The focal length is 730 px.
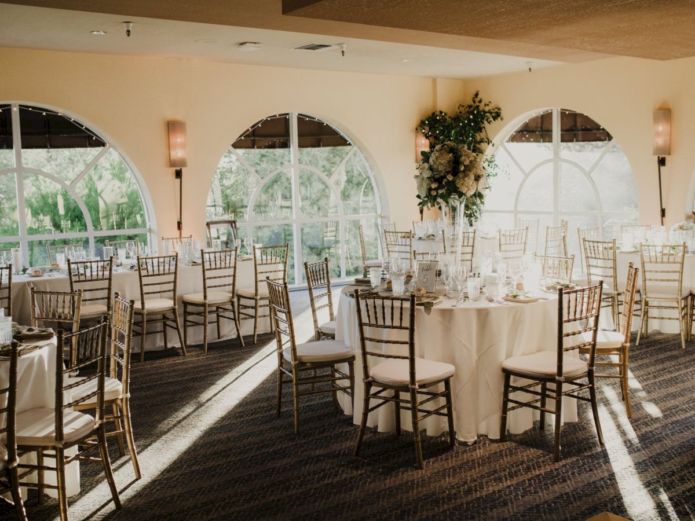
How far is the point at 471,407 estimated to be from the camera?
481 cm

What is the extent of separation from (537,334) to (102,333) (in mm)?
2829

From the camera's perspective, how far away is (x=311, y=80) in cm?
1084

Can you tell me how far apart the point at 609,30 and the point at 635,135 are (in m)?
6.16

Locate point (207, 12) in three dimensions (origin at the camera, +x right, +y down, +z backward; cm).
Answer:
(-99, -175, -513)

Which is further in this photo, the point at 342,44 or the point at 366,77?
the point at 366,77

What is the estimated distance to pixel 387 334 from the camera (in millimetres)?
4871

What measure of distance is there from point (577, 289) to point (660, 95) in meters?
6.03

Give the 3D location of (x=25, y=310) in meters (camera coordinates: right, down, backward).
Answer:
(-3.17, 0.49, -7.16)

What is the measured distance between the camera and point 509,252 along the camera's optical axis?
911 cm

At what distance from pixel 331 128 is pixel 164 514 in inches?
325

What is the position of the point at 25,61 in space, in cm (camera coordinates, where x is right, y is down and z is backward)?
(-375, -232, -845)

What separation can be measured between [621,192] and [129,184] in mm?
6853

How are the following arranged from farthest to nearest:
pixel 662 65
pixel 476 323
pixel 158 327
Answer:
pixel 662 65 > pixel 158 327 > pixel 476 323

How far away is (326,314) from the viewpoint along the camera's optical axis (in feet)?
31.0

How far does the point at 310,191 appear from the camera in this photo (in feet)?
36.9

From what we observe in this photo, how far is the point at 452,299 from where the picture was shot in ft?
16.5

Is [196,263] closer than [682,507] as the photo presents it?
No

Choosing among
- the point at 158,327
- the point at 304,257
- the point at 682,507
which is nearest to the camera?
the point at 682,507

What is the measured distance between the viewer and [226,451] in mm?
4836

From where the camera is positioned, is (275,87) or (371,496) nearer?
(371,496)

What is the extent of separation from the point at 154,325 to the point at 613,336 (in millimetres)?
4645

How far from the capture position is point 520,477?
4.28 metres
